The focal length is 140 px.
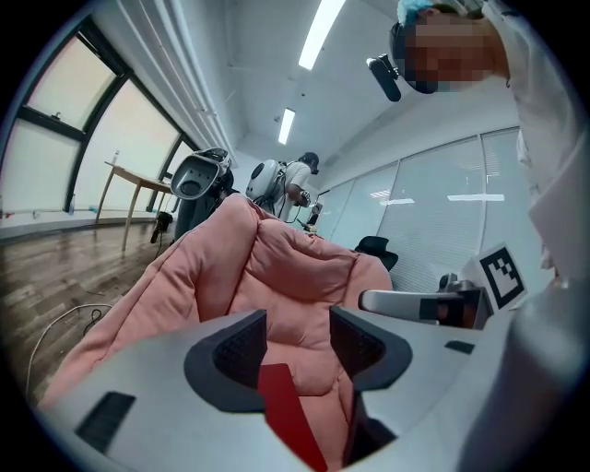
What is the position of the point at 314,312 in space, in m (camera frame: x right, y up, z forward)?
(0.054, -0.227, 0.386)

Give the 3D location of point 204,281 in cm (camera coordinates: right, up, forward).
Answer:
(-19.0, -9.1, 24.8)

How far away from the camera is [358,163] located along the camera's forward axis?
2.531 meters

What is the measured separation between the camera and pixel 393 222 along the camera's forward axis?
136.1cm

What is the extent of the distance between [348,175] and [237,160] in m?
3.205

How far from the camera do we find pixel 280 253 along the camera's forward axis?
0.388 meters

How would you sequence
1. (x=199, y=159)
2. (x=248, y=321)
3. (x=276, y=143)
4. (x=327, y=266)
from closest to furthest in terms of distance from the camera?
(x=248, y=321) → (x=327, y=266) → (x=199, y=159) → (x=276, y=143)

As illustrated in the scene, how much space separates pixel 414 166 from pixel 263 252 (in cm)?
194.9

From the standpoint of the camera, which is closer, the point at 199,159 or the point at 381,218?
the point at 199,159

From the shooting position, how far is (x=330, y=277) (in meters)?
0.419

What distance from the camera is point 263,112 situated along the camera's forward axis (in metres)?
2.664

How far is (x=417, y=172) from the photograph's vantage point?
1203 millimetres

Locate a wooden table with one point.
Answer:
(135, 180)

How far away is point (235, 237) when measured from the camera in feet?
1.094

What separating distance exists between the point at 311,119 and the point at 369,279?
11.630 ft

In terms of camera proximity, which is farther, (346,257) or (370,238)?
(370,238)

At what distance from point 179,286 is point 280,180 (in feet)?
3.766

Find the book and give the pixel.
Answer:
[288, 411]

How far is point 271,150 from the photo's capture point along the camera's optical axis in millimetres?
3891
